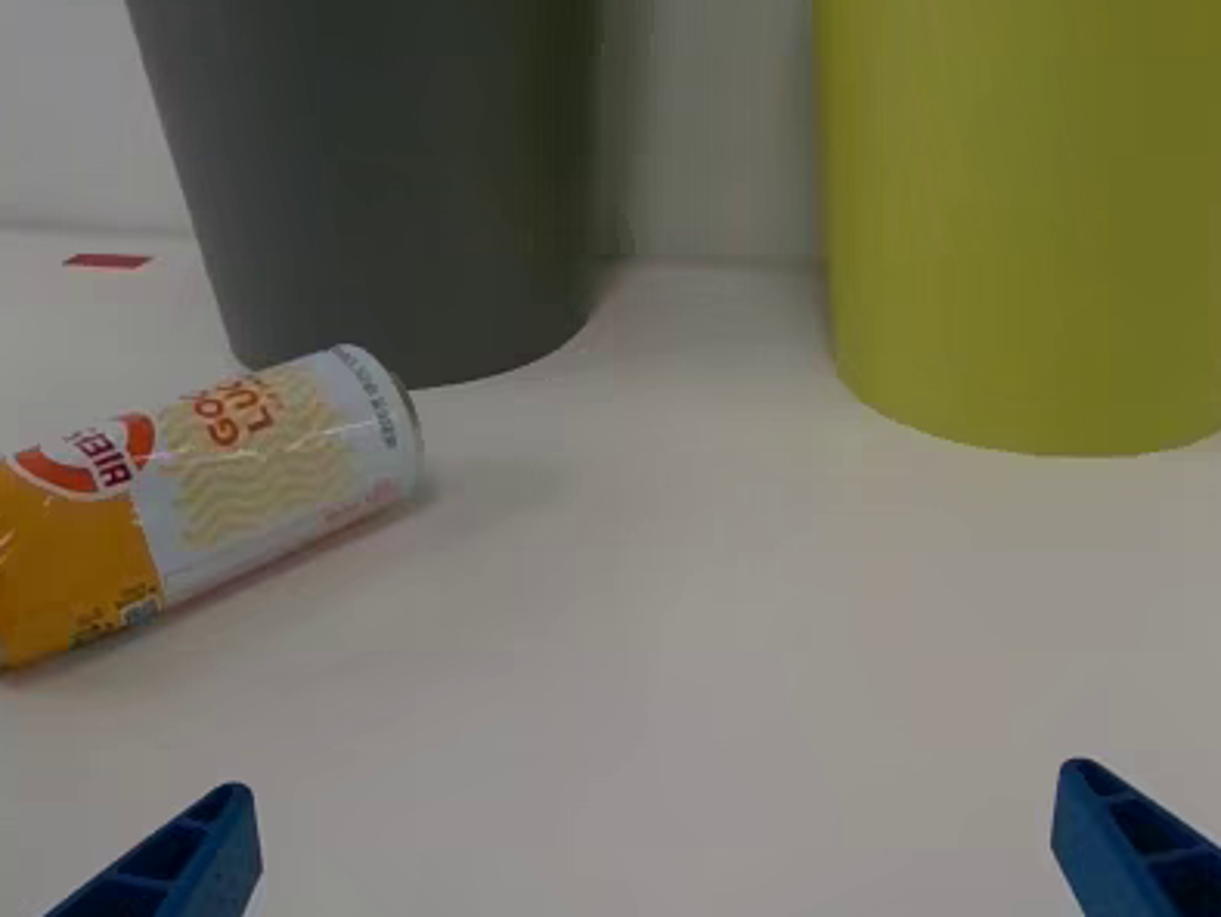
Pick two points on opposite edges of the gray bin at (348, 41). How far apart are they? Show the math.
Physical span: about 16.7 cm
Edges: (141, 52), (599, 52)
Span in pixels = 599 - 141 = 458 px
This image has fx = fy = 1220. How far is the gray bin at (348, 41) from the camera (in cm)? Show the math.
Distance from the camera = focal length * physical span / span in pixels = 1220 * 16.7 / 458 = 44.5 cm
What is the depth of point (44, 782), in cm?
28.3
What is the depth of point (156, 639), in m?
0.333
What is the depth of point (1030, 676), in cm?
30.9
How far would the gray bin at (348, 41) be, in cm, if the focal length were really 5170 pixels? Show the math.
Distance from the camera = focal length * physical span / span in pixels = 5170 * 16.7 / 458 = 188.5 cm
